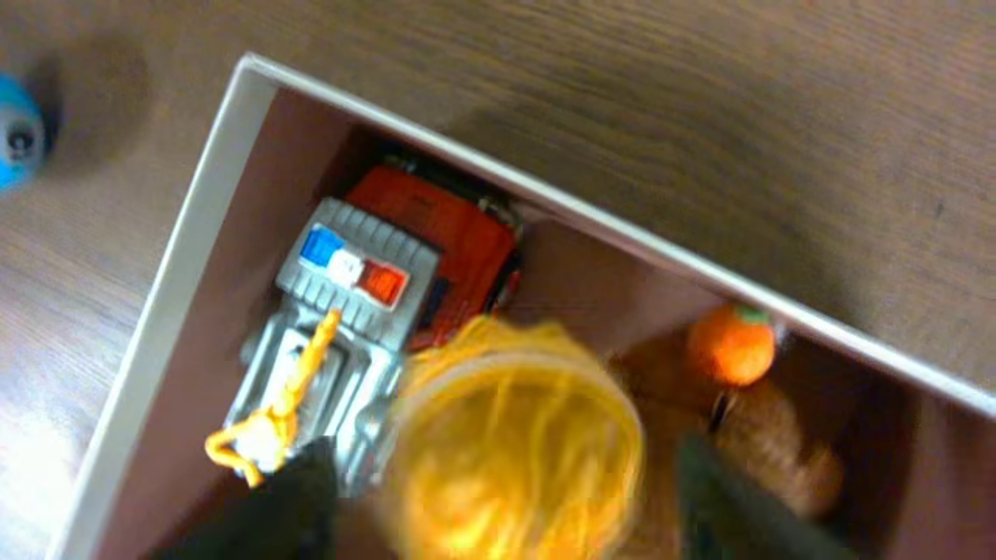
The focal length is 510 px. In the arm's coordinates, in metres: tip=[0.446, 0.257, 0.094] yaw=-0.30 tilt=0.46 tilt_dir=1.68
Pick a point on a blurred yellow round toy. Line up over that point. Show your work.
Blurred yellow round toy: pixel (514, 444)
Spot straight below the gripper: (518, 416)
Gap right in the image ≈ -0.001 m
Gap up in the image ≈ -0.007 m
Image right, in the arm's axes = (cos(yaw), sin(yaw)) = (cos(-0.30), sin(-0.30)) = (0.955, -0.296)
Image up, in the arm's axes = (-sin(yaw), cos(yaw)) = (0.296, 0.955)
Move = gap right · image right + gap up · image up = -0.001 · (0.955, -0.296) + (-0.007) · (0.296, 0.955) = (-0.003, -0.006) m
New position = tip + move = (0.446, 0.257) + (-0.003, -0.006) = (0.443, 0.251) m
Distance to move = √((-0.003)² + (-0.006)²) = 0.007 m
Lined up before moving (within 0.02 m)? 0.007 < 0.02, so yes
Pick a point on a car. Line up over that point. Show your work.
Car: pixel (396, 296)
Spot straight below the gripper: (518, 416)
Gap right in the image ≈ -0.033 m
Gap up in the image ≈ 0.030 m
Image right, in the arm's axes = (cos(yaw), sin(yaw)) = (cos(-0.30), sin(-0.30)) = (0.955, -0.296)
Image up, in the arm's axes = (-sin(yaw), cos(yaw)) = (0.296, 0.955)
Move = gap right · image right + gap up · image up = -0.033 · (0.955, -0.296) + 0.030 · (0.296, 0.955) = (-0.023, 0.038) m
New position = tip + move = (0.446, 0.257) + (-0.023, 0.038) = (0.423, 0.295) m
Distance to move = √((-0.023)² + 0.038²) = 0.044 m
Lined up before moving (within 0.02 m)? 0.044 ≥ 0.02, so no
